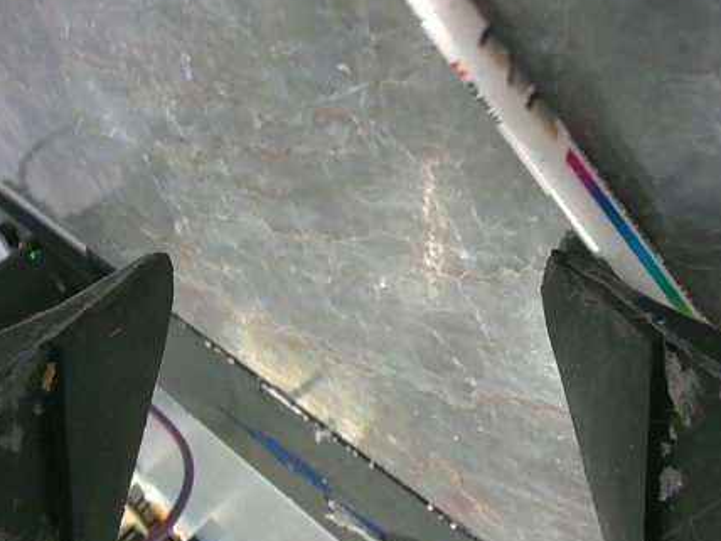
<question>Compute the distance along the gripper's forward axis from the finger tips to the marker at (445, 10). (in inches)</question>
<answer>1.0</answer>
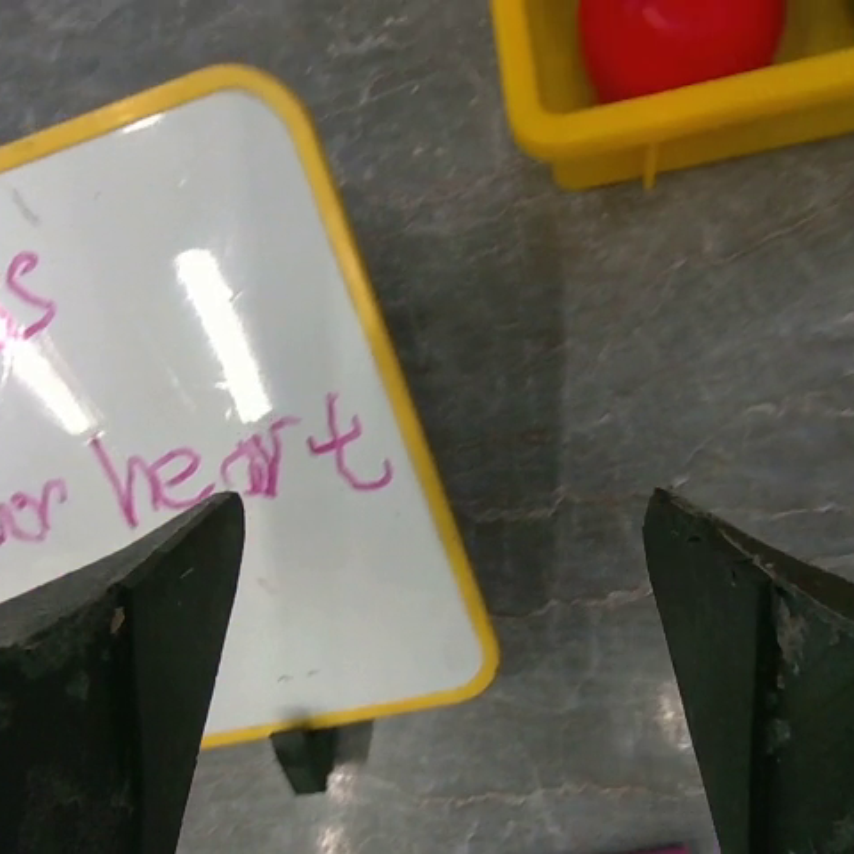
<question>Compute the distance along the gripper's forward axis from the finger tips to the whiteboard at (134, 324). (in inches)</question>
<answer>2.8</answer>
